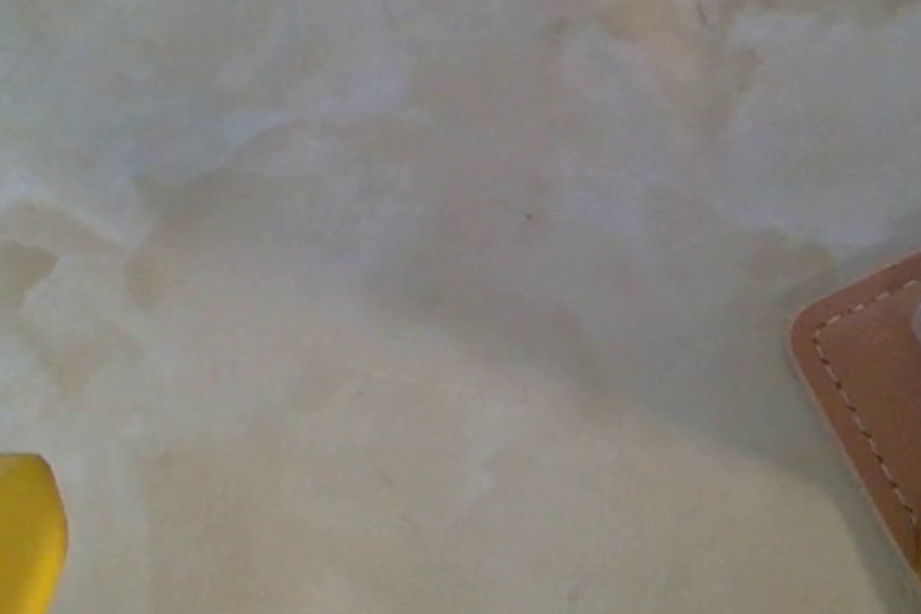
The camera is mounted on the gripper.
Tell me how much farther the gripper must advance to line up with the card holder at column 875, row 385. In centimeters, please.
about 1.1 cm

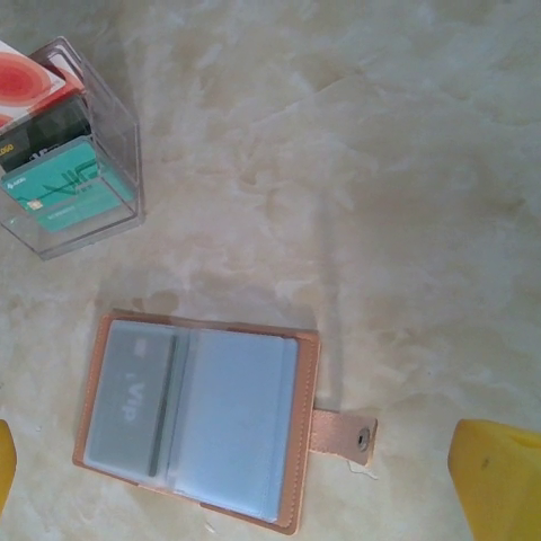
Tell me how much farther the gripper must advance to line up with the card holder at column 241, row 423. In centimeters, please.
about 11.9 cm

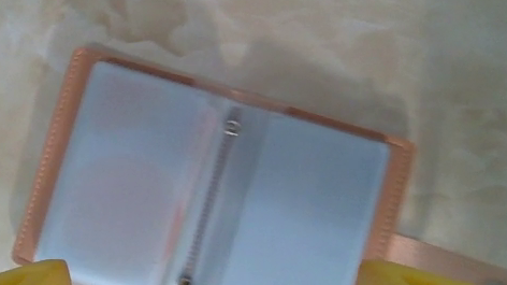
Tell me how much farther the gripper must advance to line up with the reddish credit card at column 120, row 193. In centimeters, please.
about 8.4 cm

